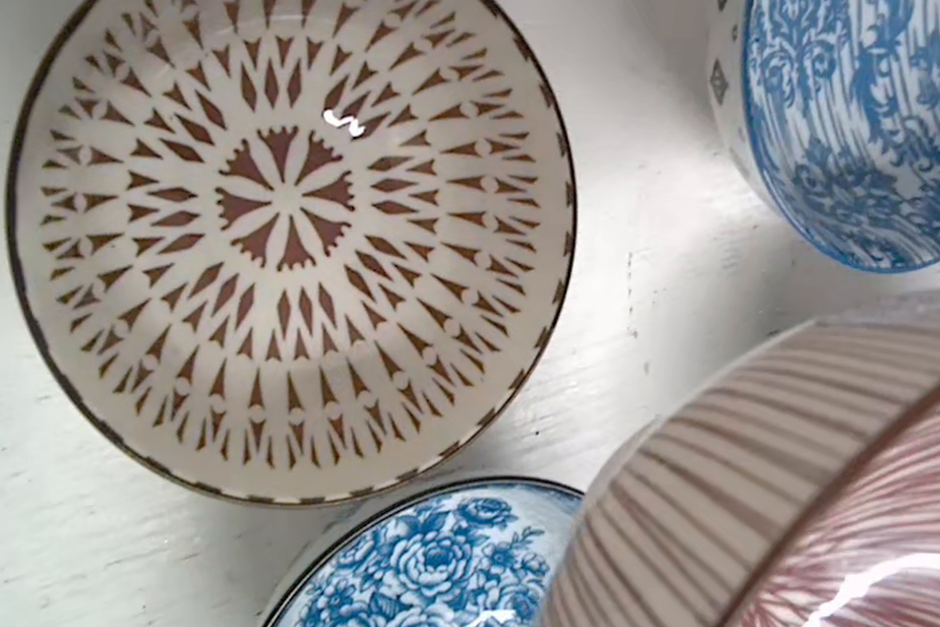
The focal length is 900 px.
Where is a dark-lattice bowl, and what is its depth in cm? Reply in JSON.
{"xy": [292, 209], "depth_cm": 22.3}
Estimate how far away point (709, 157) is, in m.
0.286
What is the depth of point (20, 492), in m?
0.224
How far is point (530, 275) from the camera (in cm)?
21.2
